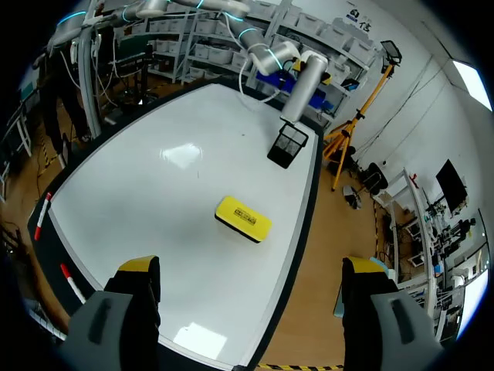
I'd like the distance from the camera to the yellow eraser seen at <232, 212>.
31.2 cm
Give me the longest visible dimension of the yellow eraser seen at <232, 212>.
10.8 cm
